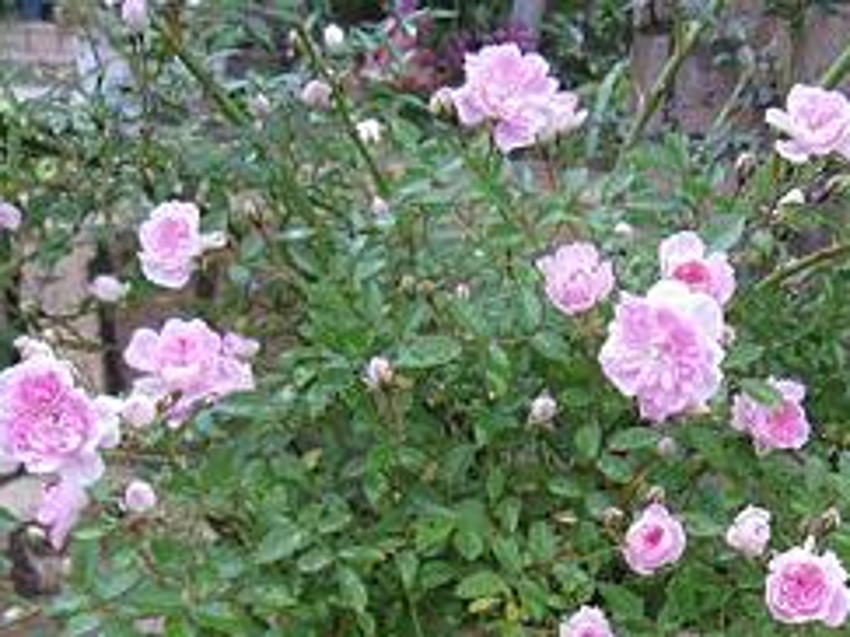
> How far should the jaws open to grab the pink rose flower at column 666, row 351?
4.0 centimetres
